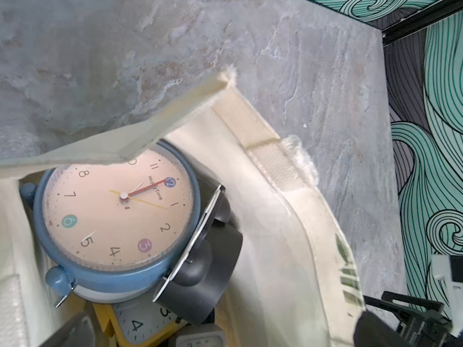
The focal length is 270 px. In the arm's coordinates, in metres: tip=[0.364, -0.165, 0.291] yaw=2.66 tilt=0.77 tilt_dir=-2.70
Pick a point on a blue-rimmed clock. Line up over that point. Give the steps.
Blue-rimmed clock: pixel (117, 212)
Spot straight below the gripper: (143, 261)
Gap right in the image ≈ -0.014 m
Gap up in the image ≈ 0.031 m
Image right, in the arm's axes = (cos(yaw), sin(yaw)) = (cos(2.66), sin(2.66)) = (-0.886, 0.463)
Image up, in the arm's axes = (-sin(yaw), cos(yaw)) = (-0.463, -0.886)
Move = gap right * image right + gap up * image up = -0.014 * (-0.886, 0.463) + 0.031 * (-0.463, -0.886) = (-0.002, -0.034) m
Target = tip + move = (0.364, -0.165) + (-0.002, -0.034) = (0.362, -0.199) m
Length of the move = sqrt((-0.002)^2 + (-0.034)^2) = 0.034 m
Lined up before moving (within 0.02 m)? 0.034 >= 0.02, so no
